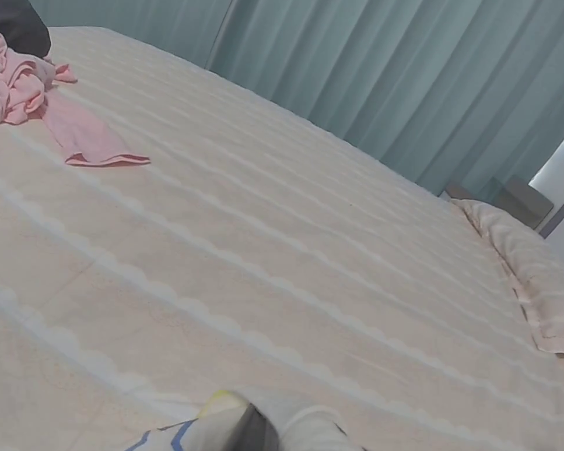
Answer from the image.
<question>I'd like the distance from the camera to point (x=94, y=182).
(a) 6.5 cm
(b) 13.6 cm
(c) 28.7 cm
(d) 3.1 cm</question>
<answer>c</answer>
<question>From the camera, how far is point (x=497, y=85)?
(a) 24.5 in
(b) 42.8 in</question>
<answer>b</answer>
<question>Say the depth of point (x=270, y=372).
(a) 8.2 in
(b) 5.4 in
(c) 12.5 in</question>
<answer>a</answer>
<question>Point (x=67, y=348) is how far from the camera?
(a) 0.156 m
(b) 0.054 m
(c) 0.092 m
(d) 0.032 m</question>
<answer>a</answer>
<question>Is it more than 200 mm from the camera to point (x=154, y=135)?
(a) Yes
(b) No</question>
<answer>a</answer>
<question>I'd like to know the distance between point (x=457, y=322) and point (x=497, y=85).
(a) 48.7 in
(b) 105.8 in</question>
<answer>a</answer>
